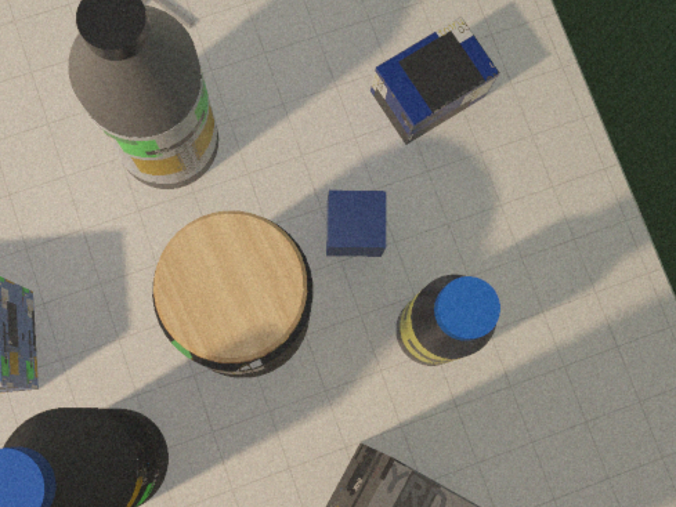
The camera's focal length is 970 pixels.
Looking at this photo, what's the depth of the block at <355, 223>?
A. 53.3 inches
B. 34.6 inches
C. 22.5 inches
D. 82.1 inches
Answer:
C. 22.5 inches
Distance from camera: which is greater, the hex key at <166, 6> or the jar at <234, 293>?
A. the jar
B. the hex key
Answer:
B. the hex key
Depth reading at the bottle at <67, 474>?
A. 3.3 inches
B. 32.2 inches
C. 7.1 inches
D. 15.1 inches
Answer:
D. 15.1 inches
please estimate depth for the spot at <430, 506>
A. 28.8 inches
B. 105.0 inches
C. 55.0 inches
D. 15.1 inches
Answer:
D. 15.1 inches
Between the spot at <278, 78> and the spot at <310, 285>, which is at greater depth?
A. the spot at <310, 285>
B. the spot at <278, 78>
Answer:
B. the spot at <278, 78>
In this picture, how far from the camera is the spot at <438, 296>?
A. 2.0 inches
B. 4.2 inches
C. 8.8 inches
D. 18.5 inches
Answer:
D. 18.5 inches
